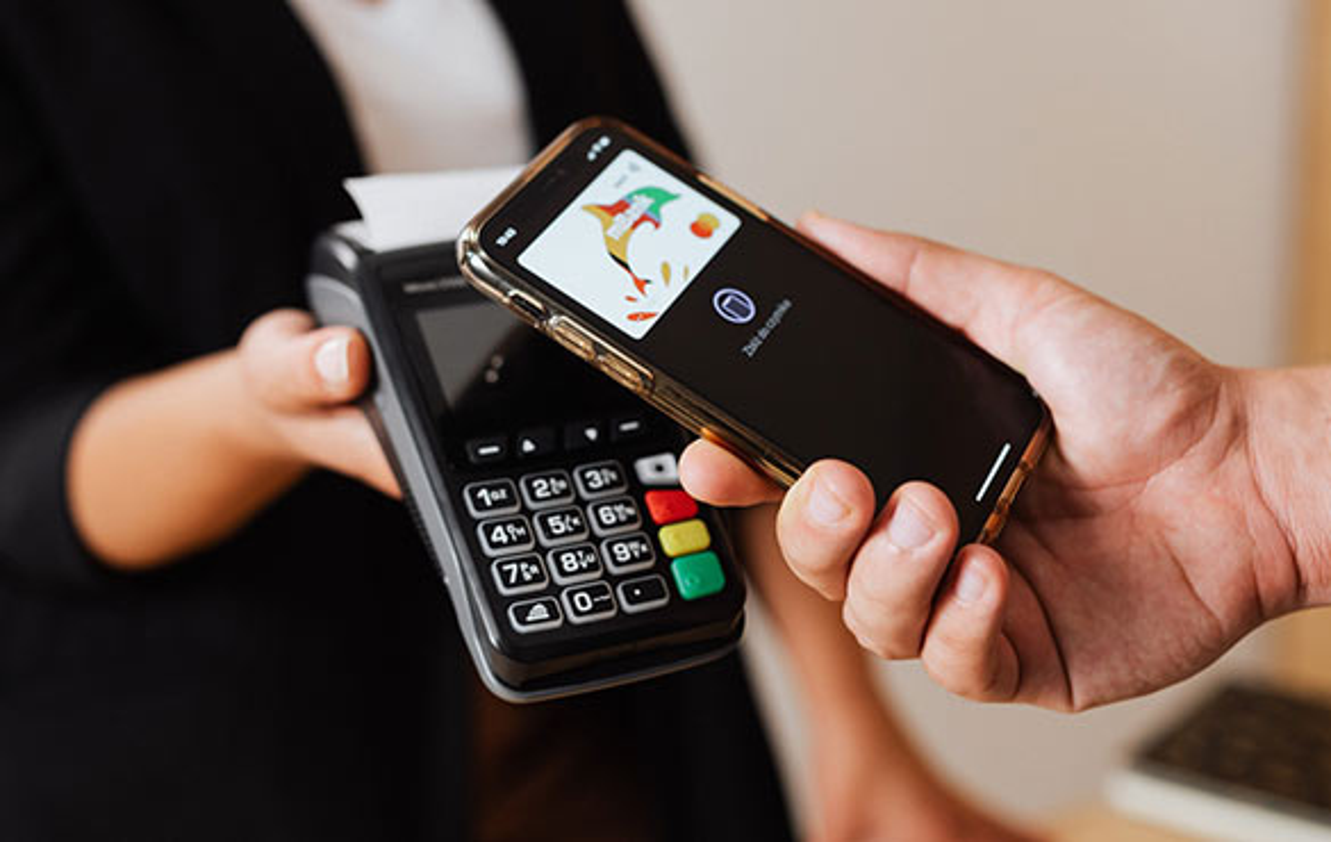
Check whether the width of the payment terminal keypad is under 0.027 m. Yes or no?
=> No.
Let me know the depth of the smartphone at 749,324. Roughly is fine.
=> 0.47 m.
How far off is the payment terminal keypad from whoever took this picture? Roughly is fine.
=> 0.45 m.
